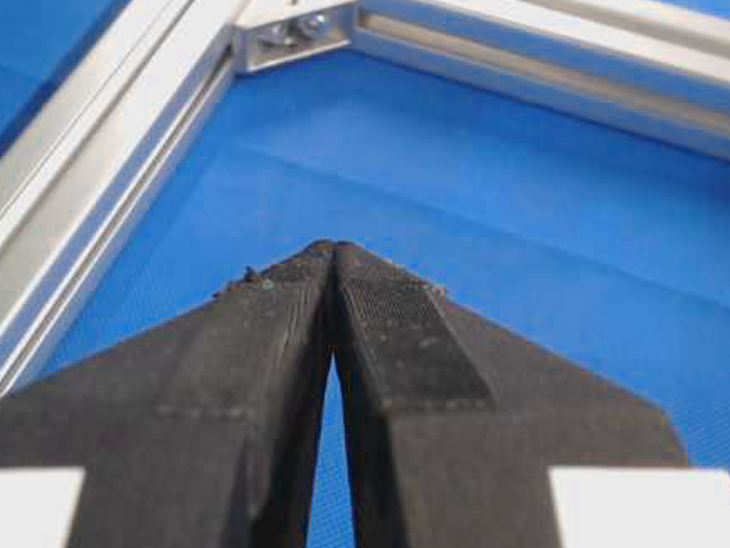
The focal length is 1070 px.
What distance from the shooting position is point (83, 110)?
283 mm

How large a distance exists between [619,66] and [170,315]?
0.144 metres

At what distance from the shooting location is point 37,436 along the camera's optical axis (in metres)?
0.072

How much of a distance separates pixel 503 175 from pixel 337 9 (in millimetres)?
72

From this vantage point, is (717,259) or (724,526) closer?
(724,526)

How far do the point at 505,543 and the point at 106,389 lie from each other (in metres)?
0.033

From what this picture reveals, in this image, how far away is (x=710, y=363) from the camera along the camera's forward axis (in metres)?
0.270

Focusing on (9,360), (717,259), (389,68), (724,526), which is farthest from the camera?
(389,68)

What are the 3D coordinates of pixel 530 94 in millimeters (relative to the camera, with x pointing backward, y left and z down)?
(-321, -50, -54)

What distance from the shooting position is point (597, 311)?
0.910 feet

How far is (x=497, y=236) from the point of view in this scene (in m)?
0.291

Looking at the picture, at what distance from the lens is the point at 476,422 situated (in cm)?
7.5

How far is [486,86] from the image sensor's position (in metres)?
0.326

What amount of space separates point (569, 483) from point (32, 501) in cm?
3.4

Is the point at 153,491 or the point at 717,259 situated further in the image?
the point at 717,259

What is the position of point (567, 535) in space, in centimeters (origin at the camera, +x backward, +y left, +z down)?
(-6.5, -1.2, 1.6)

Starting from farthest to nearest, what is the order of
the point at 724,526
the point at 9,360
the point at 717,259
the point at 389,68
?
1. the point at 389,68
2. the point at 717,259
3. the point at 9,360
4. the point at 724,526

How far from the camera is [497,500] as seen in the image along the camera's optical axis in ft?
0.221

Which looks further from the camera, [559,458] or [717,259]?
[717,259]

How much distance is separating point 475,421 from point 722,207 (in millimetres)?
248

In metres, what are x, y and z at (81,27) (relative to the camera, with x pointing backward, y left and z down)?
(-0.335, 0.090, -0.078)

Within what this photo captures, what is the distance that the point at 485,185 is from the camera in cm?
30.3

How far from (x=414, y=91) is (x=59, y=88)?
0.106 metres
